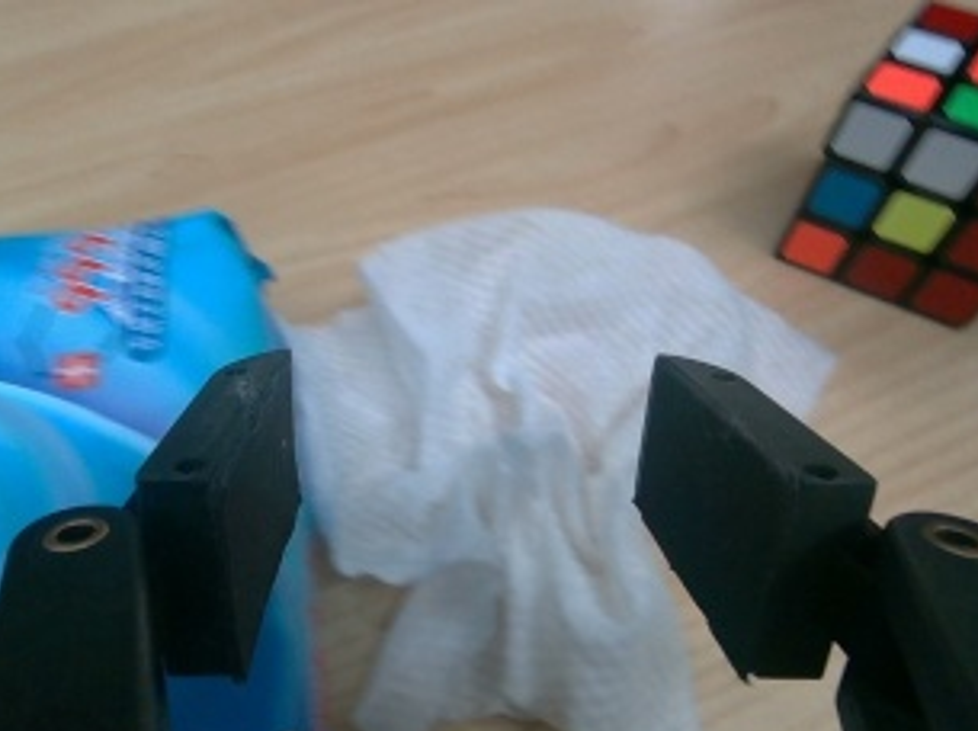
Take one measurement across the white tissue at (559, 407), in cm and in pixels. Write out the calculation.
Physical size ≈ 13.7 cm
Endpoints: (559, 213), (559, 726)
Apparent size = 726 − 213 = 513 px
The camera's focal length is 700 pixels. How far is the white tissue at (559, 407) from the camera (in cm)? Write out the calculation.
Depth = focal length × physical size / apparent size = 700 × 13.7 / 513 = 18.7 cm
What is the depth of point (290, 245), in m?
0.233
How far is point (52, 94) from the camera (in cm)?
29.1
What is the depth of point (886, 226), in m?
0.190
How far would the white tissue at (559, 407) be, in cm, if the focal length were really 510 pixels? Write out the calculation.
Depth = focal length × physical size / apparent size = 510 × 13.7 / 513 = 13.6 cm
